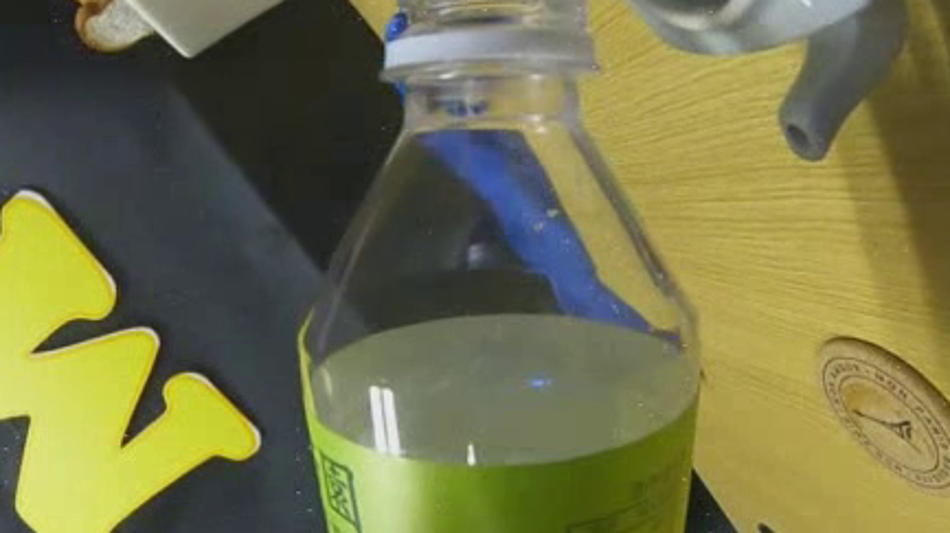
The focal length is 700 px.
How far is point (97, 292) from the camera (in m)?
0.559
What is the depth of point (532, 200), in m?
0.087
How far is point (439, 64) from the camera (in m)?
0.087
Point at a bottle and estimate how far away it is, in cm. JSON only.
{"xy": [499, 341], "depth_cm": 8.2}
